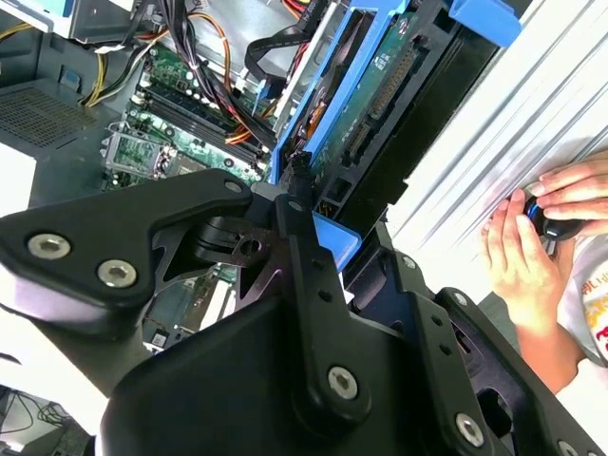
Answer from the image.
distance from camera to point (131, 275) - 67mm
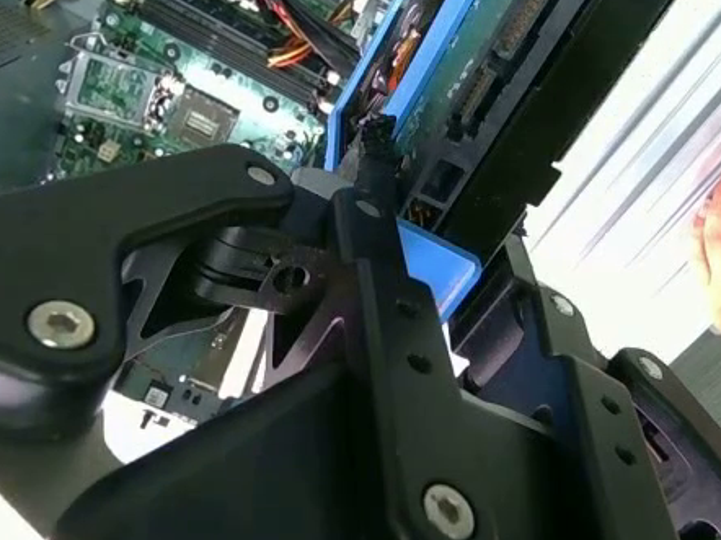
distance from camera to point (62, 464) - 67mm
